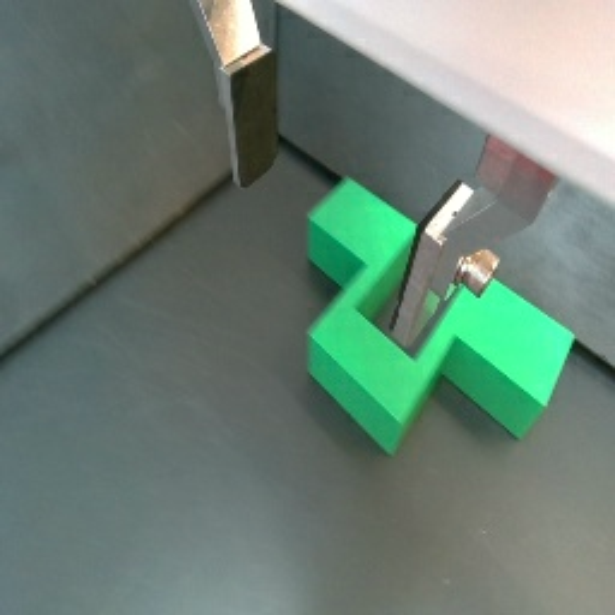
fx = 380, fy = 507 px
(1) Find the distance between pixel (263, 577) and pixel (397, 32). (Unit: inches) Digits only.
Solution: 6.9
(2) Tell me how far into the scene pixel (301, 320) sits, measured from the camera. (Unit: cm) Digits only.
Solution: 25.2
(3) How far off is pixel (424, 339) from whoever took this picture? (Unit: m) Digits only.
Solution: 0.244
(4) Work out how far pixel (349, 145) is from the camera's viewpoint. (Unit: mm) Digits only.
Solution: 310
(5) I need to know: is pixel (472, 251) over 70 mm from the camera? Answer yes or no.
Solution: yes
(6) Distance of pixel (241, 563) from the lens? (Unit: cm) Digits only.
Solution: 18.1
